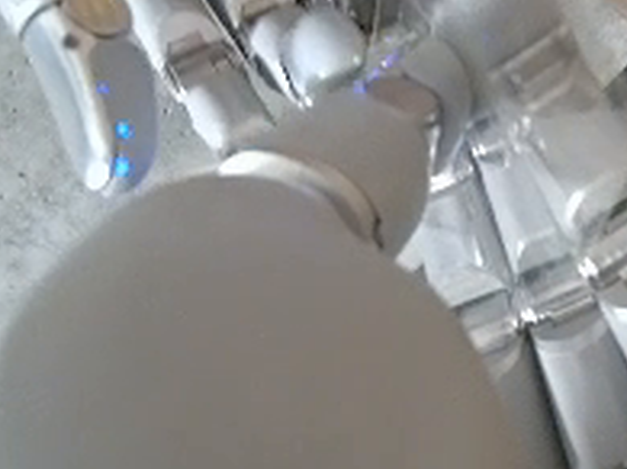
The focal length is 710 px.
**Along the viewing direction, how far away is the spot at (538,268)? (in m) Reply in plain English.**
The z-distance from the camera to the spot at (538,268) is 0.116m.

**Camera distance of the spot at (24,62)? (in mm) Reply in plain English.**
The camera is separated from the spot at (24,62) by 786mm.

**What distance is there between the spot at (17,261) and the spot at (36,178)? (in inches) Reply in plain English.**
The distance of the spot at (17,261) from the spot at (36,178) is about 3.8in.

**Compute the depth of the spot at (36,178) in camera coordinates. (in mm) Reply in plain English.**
The spot at (36,178) appears at a camera distance of 840mm.

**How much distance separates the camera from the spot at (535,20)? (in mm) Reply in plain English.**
The spot at (535,20) is at a depth of 116mm.

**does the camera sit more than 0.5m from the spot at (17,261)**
Yes.

